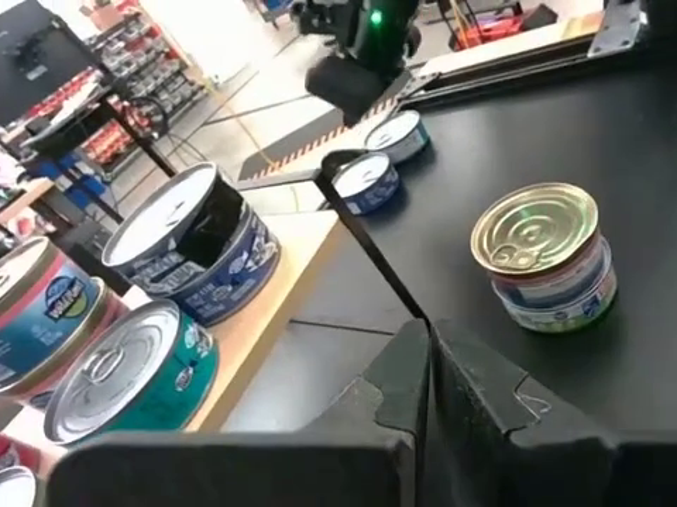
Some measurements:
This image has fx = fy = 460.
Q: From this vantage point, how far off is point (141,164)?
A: Its depth is about 498.6 cm.
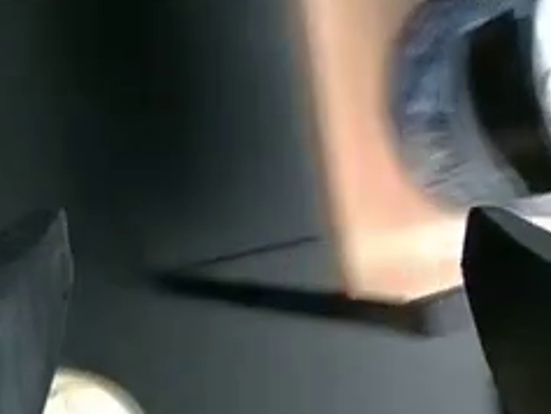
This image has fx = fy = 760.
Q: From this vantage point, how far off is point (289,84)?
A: Its depth is about 41.9 cm.
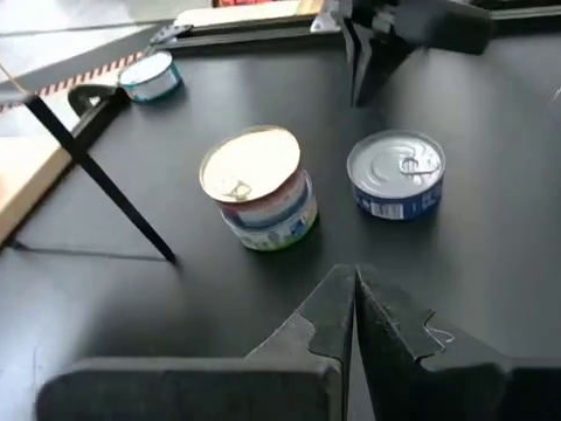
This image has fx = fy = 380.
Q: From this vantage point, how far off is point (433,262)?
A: Its depth is about 29.3 cm.
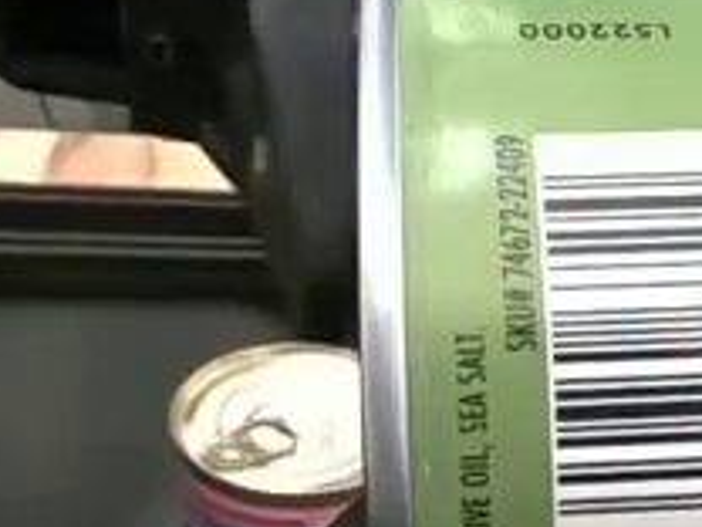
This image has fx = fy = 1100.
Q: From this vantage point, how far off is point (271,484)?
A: Its depth is about 35.2 cm.
